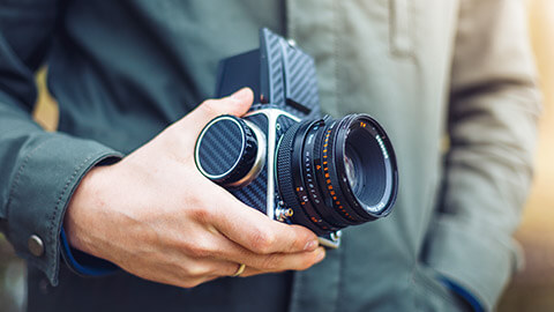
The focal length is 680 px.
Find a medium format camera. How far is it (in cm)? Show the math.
Pixel: (297, 147)
Edges: (218, 73), (375, 218)
Size in the image = sqrt((375 - 218)^2 + (218 - 73)^2) = 214 px
True size: about 14.4 cm
Depth = focal length * true size / size in the image = 680 * 14.4 / 214 = 45.8 cm
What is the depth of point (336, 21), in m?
0.55
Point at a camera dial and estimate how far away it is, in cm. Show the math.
Pixel: (230, 151)
Edges: (211, 120), (249, 180)
Size in the image = sqrt((249 - 211)^2 + (180 - 120)^2) = 71 px
True size: about 4.6 cm
Depth = focal length * true size / size in the image = 680 * 4.6 / 71 = 44.1 cm
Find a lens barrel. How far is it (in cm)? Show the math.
Pixel: (336, 172)
Edges: (277, 180), (396, 165)
Size in the image = sqrt((396 - 277)^2 + (180 - 165)^2) = 120 px
True size: about 8.0 cm
Depth = focal length * true size / size in the image = 680 * 8.0 / 120 = 45.3 cm
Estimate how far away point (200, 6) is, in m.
0.53
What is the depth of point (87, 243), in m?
0.46
